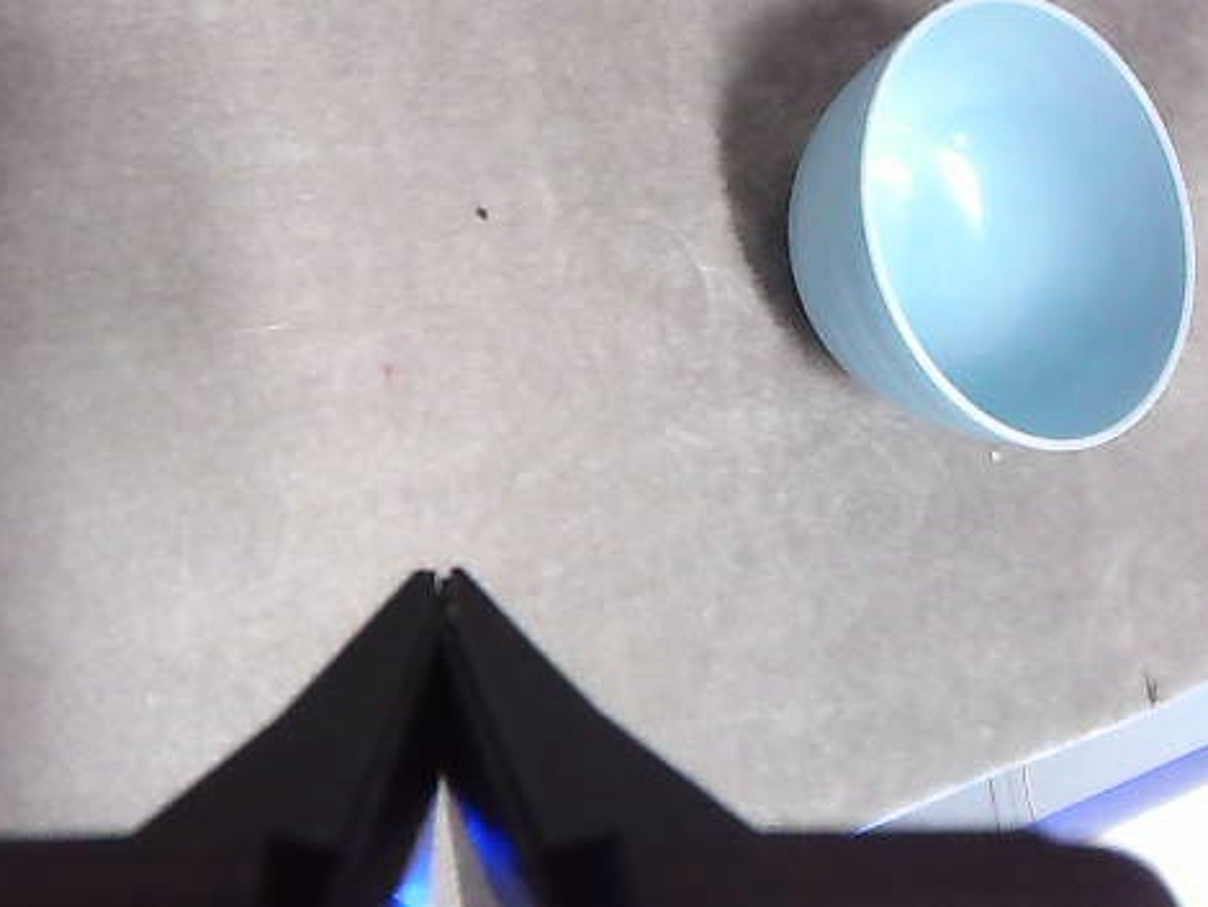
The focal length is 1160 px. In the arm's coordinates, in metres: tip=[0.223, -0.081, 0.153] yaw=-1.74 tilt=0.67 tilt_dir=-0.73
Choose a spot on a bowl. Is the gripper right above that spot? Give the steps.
Bowl: at (998, 217)
Spot straight below the gripper: (184, 625)
Offset right in the image ≈ 0.242 m
Offset up in the image ≈ 0.120 m
Image right, in the arm's axes = (cos(yaw), sin(yaw)) = (cos(-1.74), sin(-1.74)) = (-0.168, -0.986)
Image up, in the arm's axes = (-sin(yaw), cos(yaw)) = (0.986, -0.168)
Move = offset right · image right + offset up · image up = 0.242 · (-0.168, -0.986) + 0.120 · (0.986, -0.168) = (0.078, -0.259) m
Target = tip + move = (0.223, -0.081) + (0.078, -0.259) = (0.301, -0.340) m
Distance to move = √(0.078² + (-0.259)²) = 0.270 m
Lined up (within 0.02 m)? 0.270 ≥ 0.02, so no
